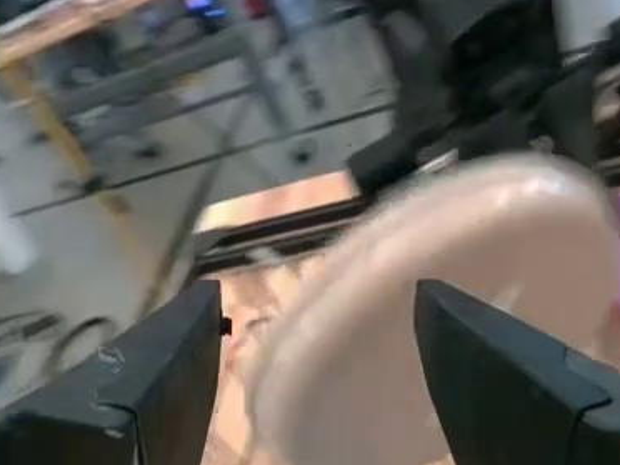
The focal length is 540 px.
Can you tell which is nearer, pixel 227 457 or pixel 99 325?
pixel 227 457

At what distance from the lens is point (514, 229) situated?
0.19 metres

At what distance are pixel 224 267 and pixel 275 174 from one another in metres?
1.83

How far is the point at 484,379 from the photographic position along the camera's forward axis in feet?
0.27

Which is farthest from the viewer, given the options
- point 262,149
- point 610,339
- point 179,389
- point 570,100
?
point 262,149

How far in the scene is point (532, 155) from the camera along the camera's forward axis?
269mm

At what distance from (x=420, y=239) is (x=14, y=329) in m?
2.80

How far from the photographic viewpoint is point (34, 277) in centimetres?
286.5

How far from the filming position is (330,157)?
95.80 inches

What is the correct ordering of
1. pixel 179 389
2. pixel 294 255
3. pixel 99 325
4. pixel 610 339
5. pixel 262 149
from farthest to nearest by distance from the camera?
1. pixel 262 149
2. pixel 99 325
3. pixel 294 255
4. pixel 610 339
5. pixel 179 389

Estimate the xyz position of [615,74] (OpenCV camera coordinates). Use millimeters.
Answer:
(161, -84, 291)

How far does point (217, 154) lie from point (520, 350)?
3.06 meters

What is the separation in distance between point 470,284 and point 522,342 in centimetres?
11.6

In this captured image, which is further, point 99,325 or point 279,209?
point 99,325

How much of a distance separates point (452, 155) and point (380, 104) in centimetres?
241.8

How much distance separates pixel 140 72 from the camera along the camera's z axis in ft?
7.80

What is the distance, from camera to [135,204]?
3054mm

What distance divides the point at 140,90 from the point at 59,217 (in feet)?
4.47

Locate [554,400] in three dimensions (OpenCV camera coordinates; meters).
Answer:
(0.029, 0.020, 0.066)

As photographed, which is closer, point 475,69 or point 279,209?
point 475,69

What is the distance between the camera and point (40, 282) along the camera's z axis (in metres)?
2.78

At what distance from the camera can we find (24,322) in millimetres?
2529

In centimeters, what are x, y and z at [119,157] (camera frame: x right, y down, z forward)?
(-131.1, -51.5, 361.4)
